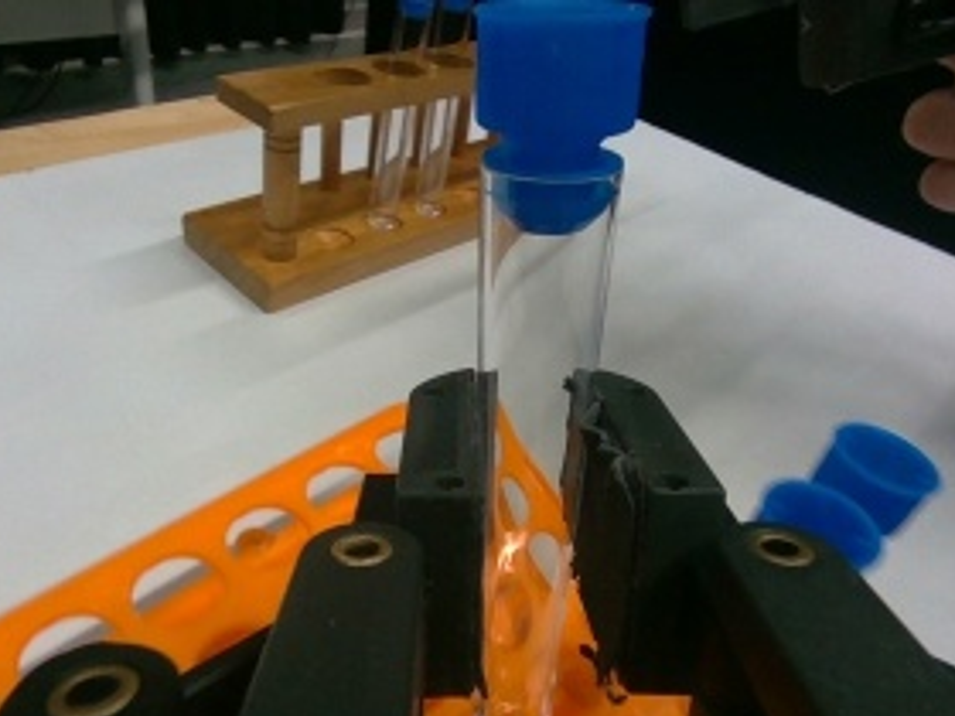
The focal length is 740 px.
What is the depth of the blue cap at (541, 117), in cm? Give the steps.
True span ≈ 1.3 cm
Endpoints: (479, 117), (636, 117)
Span in the image = 636 − 479 = 157 px
Distance = focal length × true span ÷ span in the image = 740 × 1.3 ÷ 157 = 6.1 cm
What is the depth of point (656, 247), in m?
0.41
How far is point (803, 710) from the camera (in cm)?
5.4
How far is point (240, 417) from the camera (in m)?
0.26
